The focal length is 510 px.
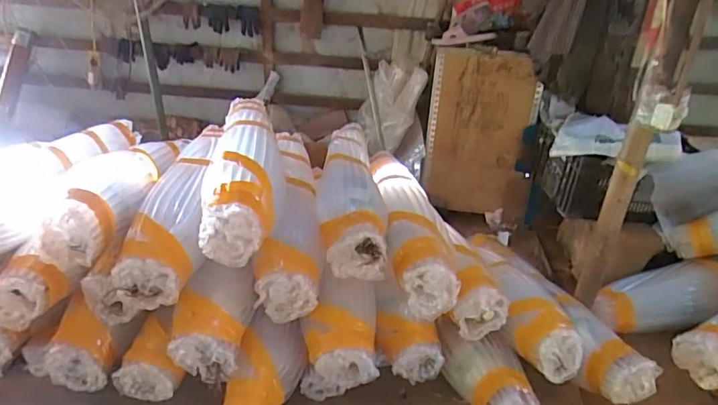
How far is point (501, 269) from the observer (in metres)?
1.407

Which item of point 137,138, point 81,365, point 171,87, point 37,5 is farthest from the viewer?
point 171,87

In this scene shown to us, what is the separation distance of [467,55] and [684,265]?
94.5cm

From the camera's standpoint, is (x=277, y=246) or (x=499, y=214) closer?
(x=277, y=246)

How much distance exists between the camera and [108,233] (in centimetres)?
107.3

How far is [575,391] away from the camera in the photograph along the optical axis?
1278 mm

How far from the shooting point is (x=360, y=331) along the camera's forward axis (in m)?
1.138

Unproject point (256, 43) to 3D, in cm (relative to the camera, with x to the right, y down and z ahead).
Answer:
(-41.7, -64.6, 205.8)

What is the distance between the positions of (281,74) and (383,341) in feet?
4.404

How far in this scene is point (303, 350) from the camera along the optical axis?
123.1 cm

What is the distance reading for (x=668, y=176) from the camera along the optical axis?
4.873ft

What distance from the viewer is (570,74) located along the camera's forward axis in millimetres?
1676

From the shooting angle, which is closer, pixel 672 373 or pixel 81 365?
pixel 81 365

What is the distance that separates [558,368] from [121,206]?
1.072m

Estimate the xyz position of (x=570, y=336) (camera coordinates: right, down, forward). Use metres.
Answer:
(0.480, 0.305, 1.152)

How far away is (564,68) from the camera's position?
1672mm

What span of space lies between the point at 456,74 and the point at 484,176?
41.1cm

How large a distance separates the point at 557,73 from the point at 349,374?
3.885ft

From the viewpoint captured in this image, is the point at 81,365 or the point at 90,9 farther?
the point at 90,9

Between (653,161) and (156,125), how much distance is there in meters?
1.969

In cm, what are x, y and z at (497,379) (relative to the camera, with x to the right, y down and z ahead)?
(31.3, 40.0, 114.3)

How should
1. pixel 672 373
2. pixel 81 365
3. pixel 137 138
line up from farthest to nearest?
pixel 137 138
pixel 672 373
pixel 81 365

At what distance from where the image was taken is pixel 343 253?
44.00 inches
